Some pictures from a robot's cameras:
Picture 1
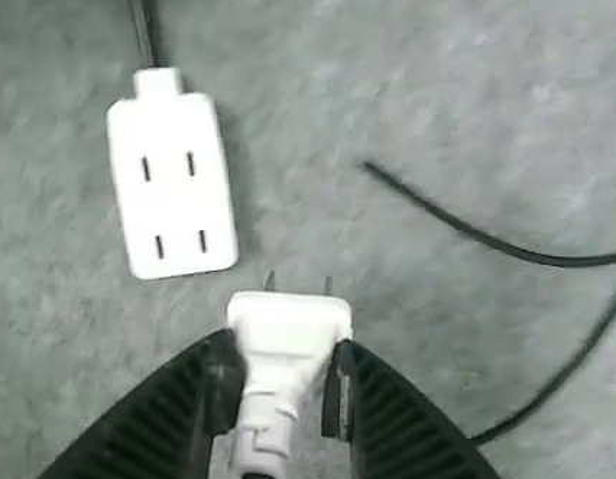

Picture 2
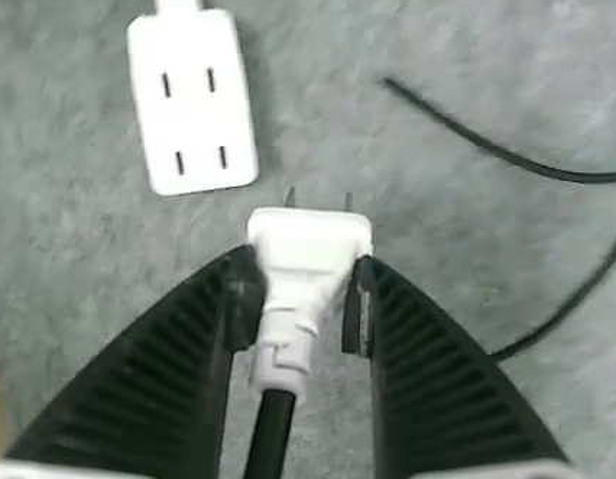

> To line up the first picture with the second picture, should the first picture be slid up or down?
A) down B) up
B
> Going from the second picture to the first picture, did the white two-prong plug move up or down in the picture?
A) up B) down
B
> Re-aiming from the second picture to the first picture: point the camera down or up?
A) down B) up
B
